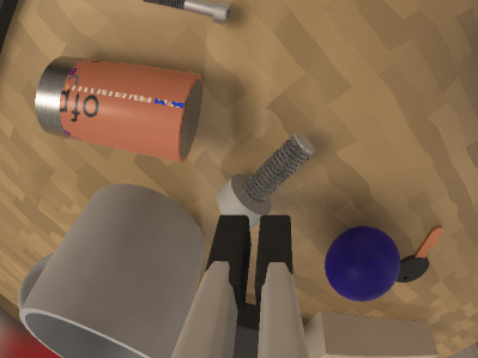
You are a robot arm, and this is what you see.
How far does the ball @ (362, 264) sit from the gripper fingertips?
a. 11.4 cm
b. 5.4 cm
b
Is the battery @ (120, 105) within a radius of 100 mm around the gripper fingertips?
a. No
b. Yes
b
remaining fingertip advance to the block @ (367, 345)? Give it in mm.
14 mm
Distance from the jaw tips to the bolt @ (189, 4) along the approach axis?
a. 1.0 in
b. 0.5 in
a
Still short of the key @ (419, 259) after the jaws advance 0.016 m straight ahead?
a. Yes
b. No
a
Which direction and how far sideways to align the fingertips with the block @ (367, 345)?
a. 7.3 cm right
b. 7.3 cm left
a
